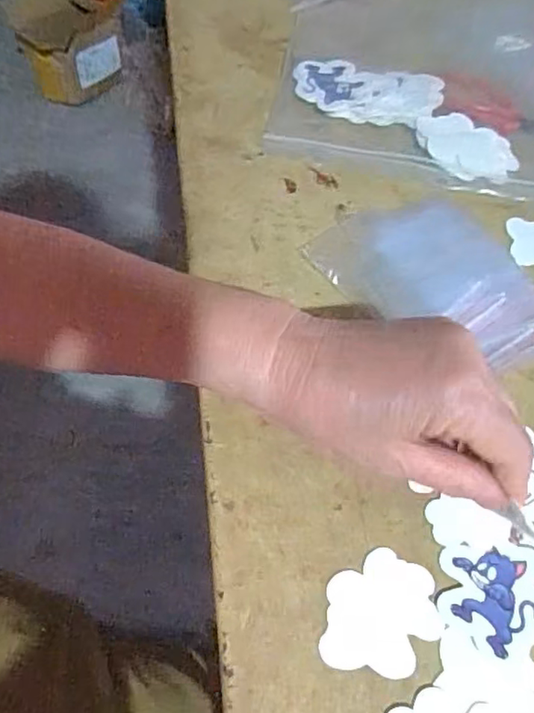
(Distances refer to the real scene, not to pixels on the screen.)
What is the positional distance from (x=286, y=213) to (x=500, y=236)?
0.487 feet

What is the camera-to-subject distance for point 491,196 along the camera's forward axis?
43.8 cm

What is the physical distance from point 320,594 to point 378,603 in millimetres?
28

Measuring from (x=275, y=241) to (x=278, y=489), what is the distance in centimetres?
17.2

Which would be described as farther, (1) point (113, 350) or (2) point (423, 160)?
(2) point (423, 160)

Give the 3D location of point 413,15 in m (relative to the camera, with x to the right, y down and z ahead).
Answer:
(0.127, -0.289, 0.547)

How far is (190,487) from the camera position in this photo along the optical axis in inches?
18.10

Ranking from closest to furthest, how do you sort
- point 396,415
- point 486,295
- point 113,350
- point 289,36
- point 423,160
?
point 396,415
point 113,350
point 486,295
point 423,160
point 289,36

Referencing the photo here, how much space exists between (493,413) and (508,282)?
17.8 centimetres

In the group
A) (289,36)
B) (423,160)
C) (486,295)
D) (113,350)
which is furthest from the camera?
(289,36)

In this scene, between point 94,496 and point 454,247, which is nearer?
point 454,247

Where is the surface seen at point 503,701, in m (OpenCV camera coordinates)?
(0.107, 0.156, 0.244)

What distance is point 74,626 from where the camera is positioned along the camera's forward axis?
355 mm

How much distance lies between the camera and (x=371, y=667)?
0.251 m

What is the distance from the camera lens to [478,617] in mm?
264

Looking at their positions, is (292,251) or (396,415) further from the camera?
(292,251)

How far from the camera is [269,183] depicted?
0.428 m

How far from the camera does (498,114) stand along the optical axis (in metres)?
0.483

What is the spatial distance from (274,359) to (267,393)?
0.050ft

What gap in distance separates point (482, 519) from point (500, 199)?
9.76 inches

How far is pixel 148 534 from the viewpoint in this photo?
0.449 metres

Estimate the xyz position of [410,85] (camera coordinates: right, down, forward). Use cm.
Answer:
(11.3, -20.7, 48.7)

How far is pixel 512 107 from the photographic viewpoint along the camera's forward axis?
49.1cm
